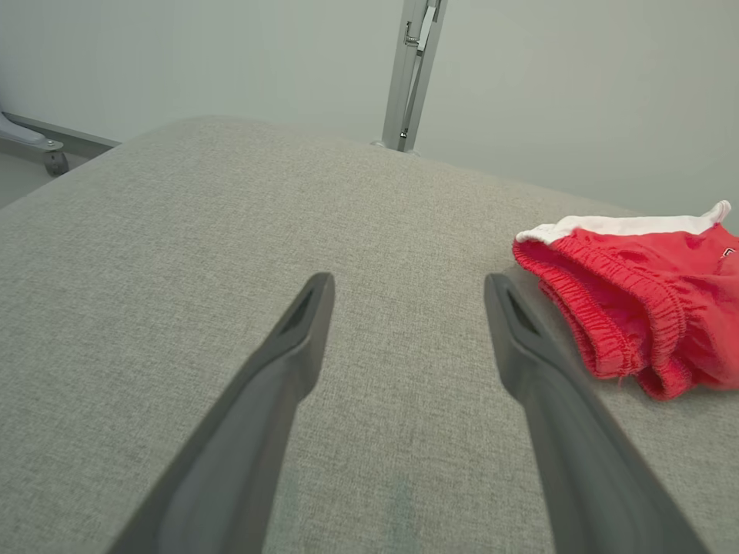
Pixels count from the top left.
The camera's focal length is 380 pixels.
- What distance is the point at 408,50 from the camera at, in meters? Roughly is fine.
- 0.60 meters
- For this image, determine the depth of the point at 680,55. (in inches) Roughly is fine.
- 20 inches
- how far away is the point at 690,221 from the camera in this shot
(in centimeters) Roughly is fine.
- 31 centimeters
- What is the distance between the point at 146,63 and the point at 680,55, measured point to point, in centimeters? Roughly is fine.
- 94 centimeters
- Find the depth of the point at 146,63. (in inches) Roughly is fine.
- 29 inches
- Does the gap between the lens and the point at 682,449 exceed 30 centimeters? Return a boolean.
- false
